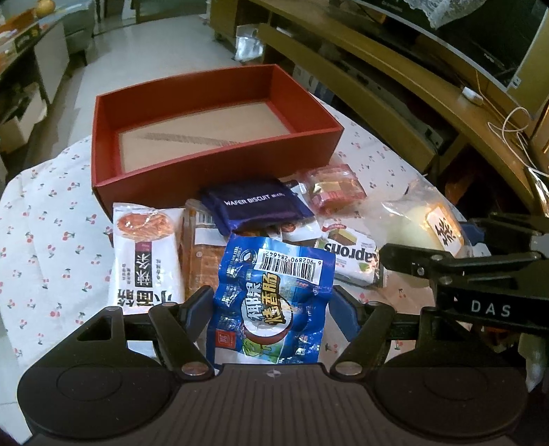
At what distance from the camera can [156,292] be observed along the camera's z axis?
7.03 inches

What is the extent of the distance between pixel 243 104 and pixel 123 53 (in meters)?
1.40

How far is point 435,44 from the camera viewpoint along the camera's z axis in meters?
0.52

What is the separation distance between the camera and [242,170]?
275 mm

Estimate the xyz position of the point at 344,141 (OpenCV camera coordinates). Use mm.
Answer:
(111, -131, 392)

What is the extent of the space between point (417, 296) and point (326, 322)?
0.12 m

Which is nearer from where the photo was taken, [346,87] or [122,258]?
[122,258]

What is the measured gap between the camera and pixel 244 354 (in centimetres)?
13.1

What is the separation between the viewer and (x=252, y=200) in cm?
25.9

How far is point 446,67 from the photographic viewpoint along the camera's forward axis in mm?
488

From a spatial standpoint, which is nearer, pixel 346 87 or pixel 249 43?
pixel 346 87

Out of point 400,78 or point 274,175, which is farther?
point 400,78

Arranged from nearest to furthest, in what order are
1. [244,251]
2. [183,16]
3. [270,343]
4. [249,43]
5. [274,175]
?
1. [270,343]
2. [244,251]
3. [274,175]
4. [249,43]
5. [183,16]

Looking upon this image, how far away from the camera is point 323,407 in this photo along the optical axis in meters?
0.04

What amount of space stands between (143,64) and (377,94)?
46.63 inches

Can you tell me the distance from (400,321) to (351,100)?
50.4cm

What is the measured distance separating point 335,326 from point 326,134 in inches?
8.32

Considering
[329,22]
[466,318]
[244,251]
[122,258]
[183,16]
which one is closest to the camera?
[466,318]

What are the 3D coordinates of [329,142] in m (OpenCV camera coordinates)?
(0.068, -0.099, 0.304)

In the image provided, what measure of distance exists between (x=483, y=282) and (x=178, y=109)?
41.1 cm

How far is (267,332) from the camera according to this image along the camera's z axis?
5.25 inches

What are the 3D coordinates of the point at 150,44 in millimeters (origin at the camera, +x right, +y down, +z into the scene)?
(-778, -1135, 1211)

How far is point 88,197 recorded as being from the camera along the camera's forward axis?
26.1 centimetres
